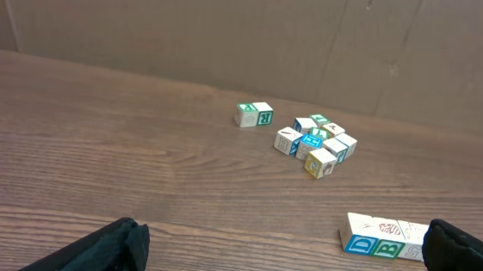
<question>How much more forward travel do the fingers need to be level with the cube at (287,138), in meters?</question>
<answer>0.313 m</answer>
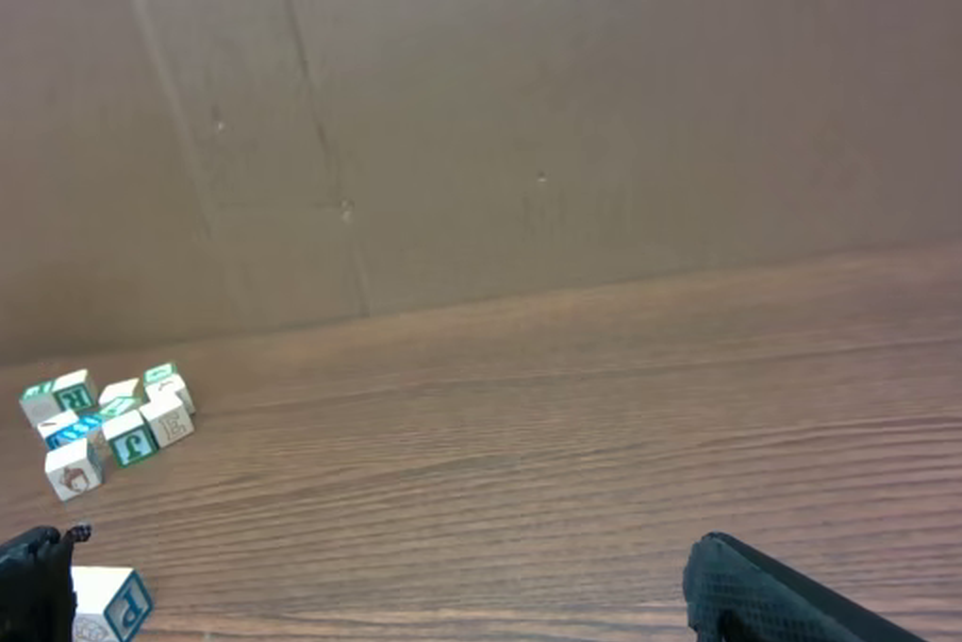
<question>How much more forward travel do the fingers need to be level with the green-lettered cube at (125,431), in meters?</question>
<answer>0.333 m</answer>
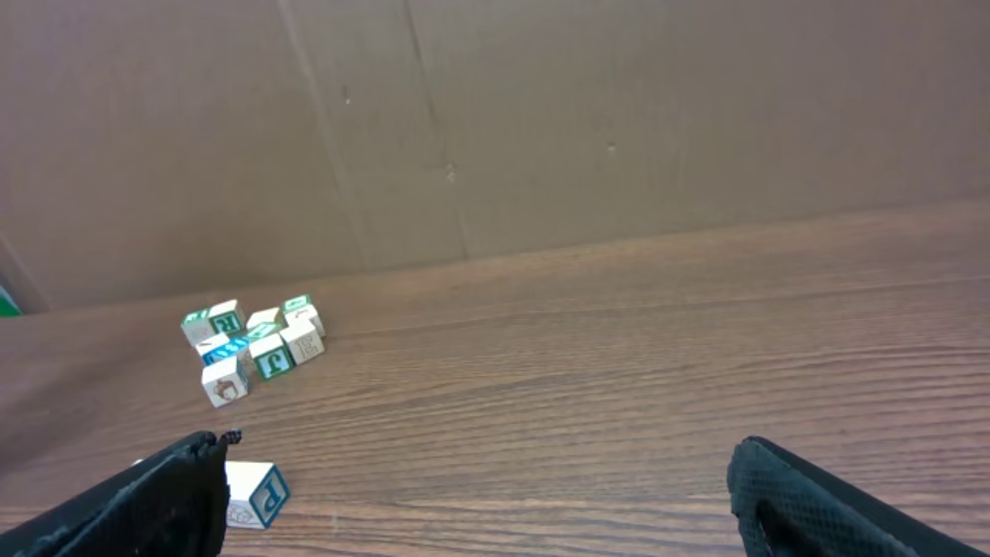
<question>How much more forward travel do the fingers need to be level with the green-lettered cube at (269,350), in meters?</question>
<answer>0.334 m</answer>
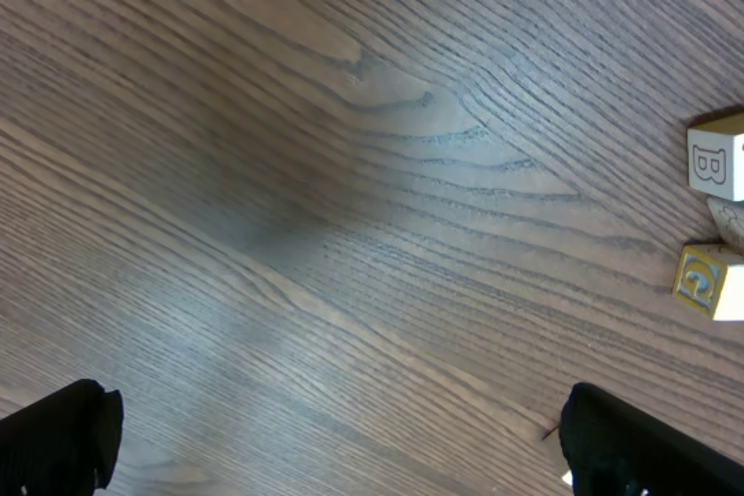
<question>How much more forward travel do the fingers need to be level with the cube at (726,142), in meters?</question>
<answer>0.123 m</answer>
